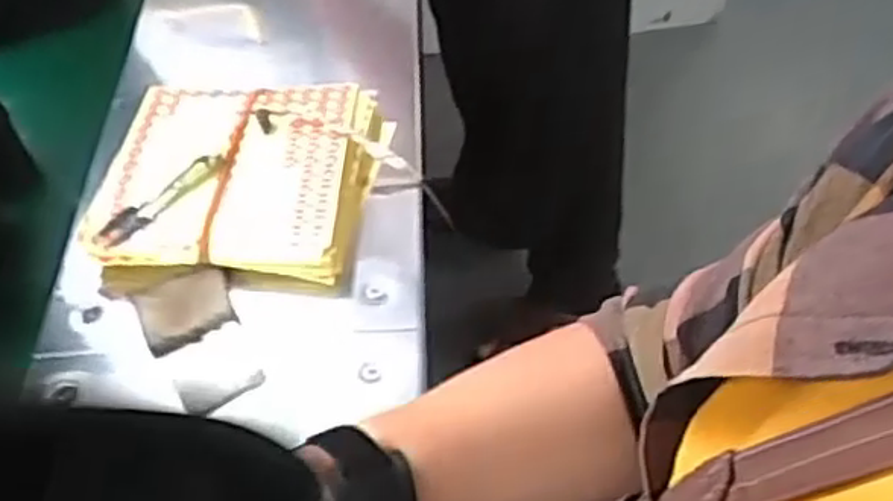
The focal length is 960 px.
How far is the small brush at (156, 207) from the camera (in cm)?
64.1
